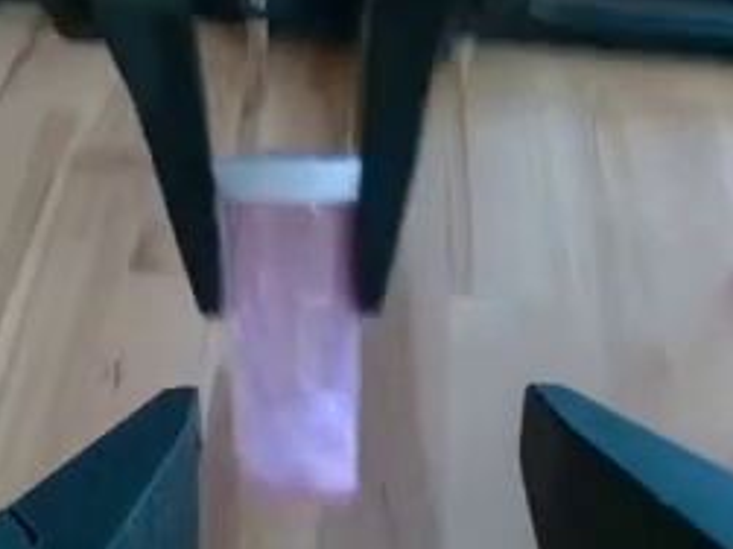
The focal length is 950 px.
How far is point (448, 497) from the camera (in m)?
0.331
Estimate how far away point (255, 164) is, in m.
0.164
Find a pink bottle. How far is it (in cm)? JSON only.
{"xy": [290, 191], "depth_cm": 16.2}
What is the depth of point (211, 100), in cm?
46.6
